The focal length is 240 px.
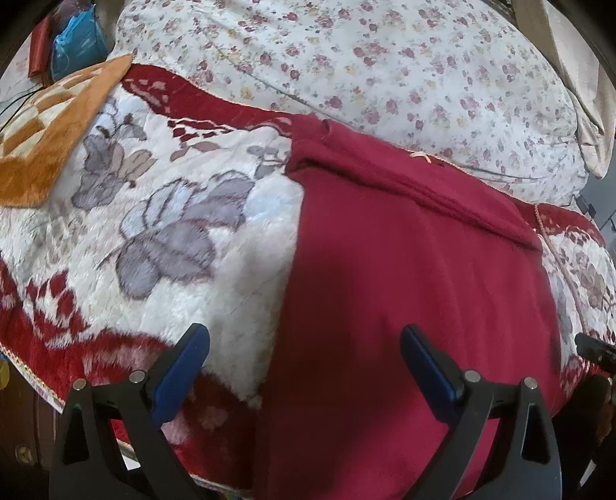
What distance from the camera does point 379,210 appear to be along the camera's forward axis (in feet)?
0.661

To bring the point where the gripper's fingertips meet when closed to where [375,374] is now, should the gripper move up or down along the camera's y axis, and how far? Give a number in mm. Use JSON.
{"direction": "down", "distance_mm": 35}

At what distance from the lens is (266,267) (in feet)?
0.527

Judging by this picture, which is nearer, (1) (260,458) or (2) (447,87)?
(1) (260,458)

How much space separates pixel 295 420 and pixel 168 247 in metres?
0.144

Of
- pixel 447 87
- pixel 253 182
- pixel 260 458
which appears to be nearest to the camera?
pixel 260 458

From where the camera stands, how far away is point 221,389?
0.114 meters

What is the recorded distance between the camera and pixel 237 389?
0.382 feet

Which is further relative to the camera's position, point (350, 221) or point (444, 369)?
point (350, 221)

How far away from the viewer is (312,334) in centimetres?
13.3

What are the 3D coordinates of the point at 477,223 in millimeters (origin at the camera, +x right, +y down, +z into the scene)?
(212, -43, 233)

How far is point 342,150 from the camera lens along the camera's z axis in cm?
21.6

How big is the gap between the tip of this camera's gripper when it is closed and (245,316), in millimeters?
37

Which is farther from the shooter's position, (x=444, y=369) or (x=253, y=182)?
(x=253, y=182)

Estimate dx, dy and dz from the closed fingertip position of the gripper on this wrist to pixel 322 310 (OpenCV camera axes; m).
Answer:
(0.011, -0.003, 0.011)

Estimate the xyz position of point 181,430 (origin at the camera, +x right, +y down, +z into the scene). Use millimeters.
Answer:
(-72, 101, 96)

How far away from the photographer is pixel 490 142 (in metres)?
0.383

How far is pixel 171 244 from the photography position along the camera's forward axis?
155mm

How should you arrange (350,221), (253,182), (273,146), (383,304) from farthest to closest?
1. (273,146)
2. (253,182)
3. (350,221)
4. (383,304)

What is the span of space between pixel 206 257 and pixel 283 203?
0.279 ft

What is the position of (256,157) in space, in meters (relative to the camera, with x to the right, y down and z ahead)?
(-0.052, -0.108, 0.234)

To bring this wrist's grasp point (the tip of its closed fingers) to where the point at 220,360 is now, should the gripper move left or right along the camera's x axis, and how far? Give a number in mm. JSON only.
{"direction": "left", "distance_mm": 49}

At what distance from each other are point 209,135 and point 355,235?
27.6cm

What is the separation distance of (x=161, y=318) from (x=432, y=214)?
262mm

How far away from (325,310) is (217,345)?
0.068 m

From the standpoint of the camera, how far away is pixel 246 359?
12.6 centimetres

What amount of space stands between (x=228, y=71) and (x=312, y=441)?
552 millimetres
